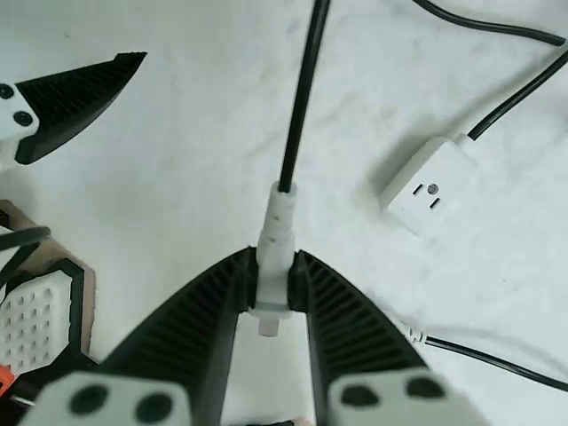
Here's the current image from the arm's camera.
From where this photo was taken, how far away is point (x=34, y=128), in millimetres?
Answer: Approx. 130 mm.
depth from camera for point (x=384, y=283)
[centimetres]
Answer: Approx. 24.3 cm.
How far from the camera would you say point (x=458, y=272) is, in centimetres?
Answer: Approx. 24.1 cm.
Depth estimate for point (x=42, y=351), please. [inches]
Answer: Approx. 9.2 in.
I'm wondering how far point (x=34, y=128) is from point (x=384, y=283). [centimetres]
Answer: Approx. 19.3 cm.
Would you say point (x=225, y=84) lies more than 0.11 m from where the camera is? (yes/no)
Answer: Yes.
